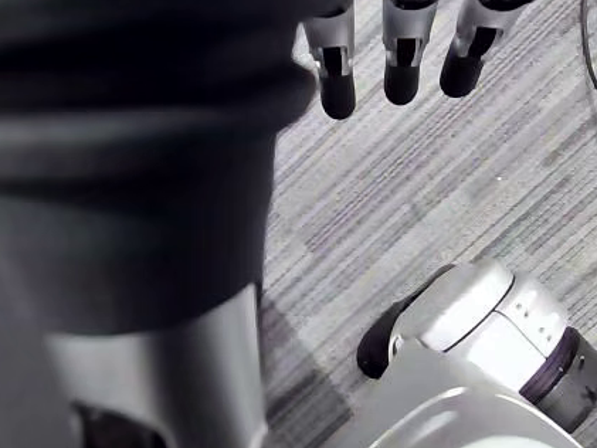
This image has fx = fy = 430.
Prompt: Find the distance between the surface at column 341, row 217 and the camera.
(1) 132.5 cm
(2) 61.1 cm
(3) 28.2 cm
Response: 2

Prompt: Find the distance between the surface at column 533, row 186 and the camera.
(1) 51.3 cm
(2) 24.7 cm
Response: 1

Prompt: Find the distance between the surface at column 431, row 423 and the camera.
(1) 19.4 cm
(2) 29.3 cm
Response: 1

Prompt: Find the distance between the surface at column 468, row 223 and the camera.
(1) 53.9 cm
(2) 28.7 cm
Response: 1

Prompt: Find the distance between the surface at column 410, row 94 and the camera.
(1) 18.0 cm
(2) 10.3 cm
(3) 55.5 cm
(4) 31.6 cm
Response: 1

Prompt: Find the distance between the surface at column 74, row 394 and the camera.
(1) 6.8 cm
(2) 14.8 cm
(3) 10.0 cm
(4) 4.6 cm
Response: 1

